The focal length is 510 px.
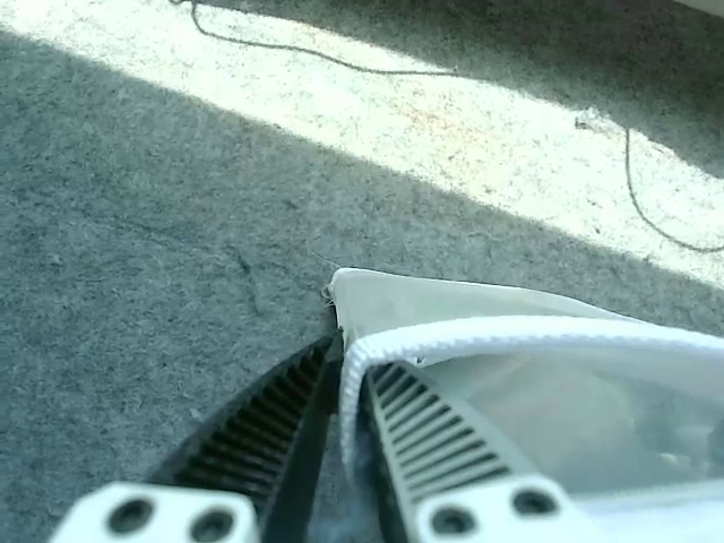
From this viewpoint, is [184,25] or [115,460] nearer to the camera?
[115,460]

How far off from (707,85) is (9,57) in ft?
1.57

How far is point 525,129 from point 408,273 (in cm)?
13.2

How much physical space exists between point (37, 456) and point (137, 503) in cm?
24.1

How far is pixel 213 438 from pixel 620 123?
1.180 feet

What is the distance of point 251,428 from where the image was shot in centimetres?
9.8

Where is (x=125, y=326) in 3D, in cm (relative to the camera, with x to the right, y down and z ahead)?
(-13.2, 3.1, 28.6)

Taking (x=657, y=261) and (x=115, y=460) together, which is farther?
(x=657, y=261)

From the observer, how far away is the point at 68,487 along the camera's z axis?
26.2 centimetres

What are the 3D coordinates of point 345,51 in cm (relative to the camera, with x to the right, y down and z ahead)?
(-1.1, -14.9, 34.8)

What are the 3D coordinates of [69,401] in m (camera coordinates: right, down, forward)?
(-0.156, 0.069, 0.273)

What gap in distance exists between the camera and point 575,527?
69 mm

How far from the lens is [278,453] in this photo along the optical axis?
0.09 meters

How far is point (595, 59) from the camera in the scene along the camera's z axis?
1.209 feet

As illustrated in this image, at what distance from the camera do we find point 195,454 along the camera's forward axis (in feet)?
0.29

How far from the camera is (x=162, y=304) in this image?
29.1cm

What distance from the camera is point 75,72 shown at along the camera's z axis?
0.32 metres

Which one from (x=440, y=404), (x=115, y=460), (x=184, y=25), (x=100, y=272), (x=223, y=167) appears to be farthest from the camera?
(x=184, y=25)

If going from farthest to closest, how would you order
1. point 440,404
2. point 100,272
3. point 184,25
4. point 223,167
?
point 184,25 → point 223,167 → point 100,272 → point 440,404

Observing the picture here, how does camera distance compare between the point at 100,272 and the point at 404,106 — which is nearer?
the point at 100,272

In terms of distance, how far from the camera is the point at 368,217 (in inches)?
12.52

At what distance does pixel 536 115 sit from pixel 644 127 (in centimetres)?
7.8

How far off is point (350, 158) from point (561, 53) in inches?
6.94
